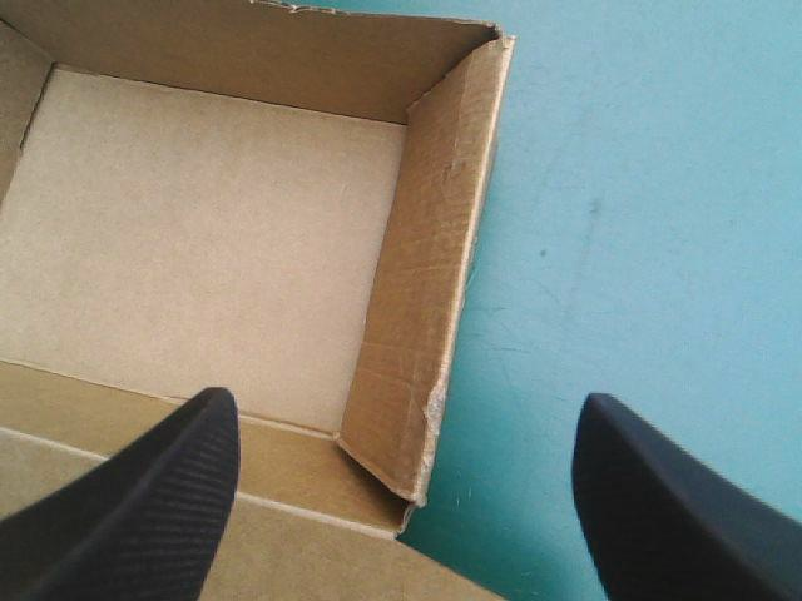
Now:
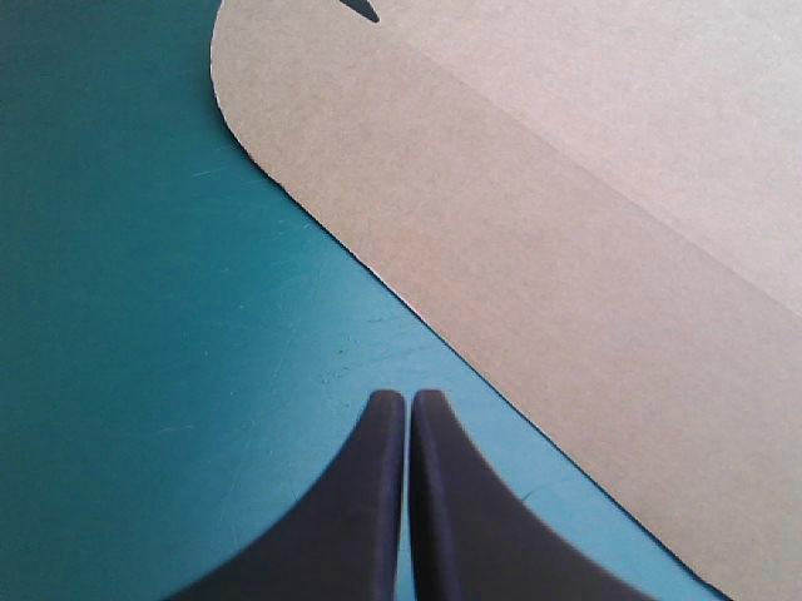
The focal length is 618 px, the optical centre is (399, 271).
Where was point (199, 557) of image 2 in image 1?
out of view
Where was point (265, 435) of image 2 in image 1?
out of view
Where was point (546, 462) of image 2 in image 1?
out of view
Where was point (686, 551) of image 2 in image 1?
out of view
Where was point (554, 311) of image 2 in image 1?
out of view
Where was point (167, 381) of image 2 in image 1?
out of view
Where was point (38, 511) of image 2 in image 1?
out of view
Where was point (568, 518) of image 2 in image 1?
out of view
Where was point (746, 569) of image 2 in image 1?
out of view
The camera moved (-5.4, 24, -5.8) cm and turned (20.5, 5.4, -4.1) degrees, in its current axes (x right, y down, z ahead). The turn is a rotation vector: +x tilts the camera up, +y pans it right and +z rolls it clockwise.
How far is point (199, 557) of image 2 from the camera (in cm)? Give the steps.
Same point in image 1: out of view, so can't triangulate
Depth ≈ 22.8 cm
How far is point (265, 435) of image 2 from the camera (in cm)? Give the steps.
Same point in image 1: out of view, so can't triangulate
Depth ≈ 25.2 cm
